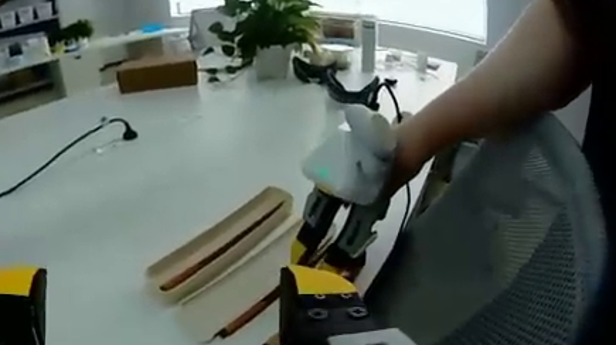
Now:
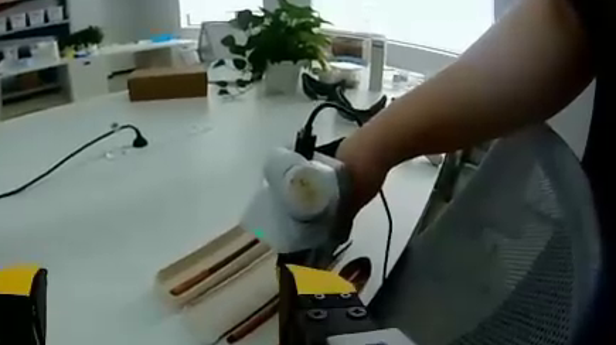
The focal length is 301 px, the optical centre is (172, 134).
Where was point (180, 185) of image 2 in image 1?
[171, 177]
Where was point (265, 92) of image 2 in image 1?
[256, 78]
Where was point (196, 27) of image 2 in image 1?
[186, 15]
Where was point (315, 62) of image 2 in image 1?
[305, 45]
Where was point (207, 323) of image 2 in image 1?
[201, 320]
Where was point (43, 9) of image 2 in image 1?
[31, 5]
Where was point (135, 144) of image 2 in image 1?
[125, 137]
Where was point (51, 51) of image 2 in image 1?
[42, 47]
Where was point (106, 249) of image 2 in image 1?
[99, 246]
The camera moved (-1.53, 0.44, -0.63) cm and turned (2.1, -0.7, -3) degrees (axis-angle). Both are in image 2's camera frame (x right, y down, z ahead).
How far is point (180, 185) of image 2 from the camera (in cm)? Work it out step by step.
In image 1: (171, 177)
Lens distortion: small
Without the rotation = (171, 177) rotated by (-2.1, 0.7, 3) degrees = (172, 188)
Disparity in x = 172 - 180 = -8 px, too small to triangulate
Depth by eye ≈ 55.9 cm
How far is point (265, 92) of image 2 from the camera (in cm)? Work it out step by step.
In image 1: (256, 78)
Lens distortion: small
Without the rotation = (256, 78) rotated by (-2.1, 0.7, 3) degrees = (262, 94)
Disparity in x = 262 - 265 = -3 px, too small to triangulate
Depth by eye ≈ 111.7 cm
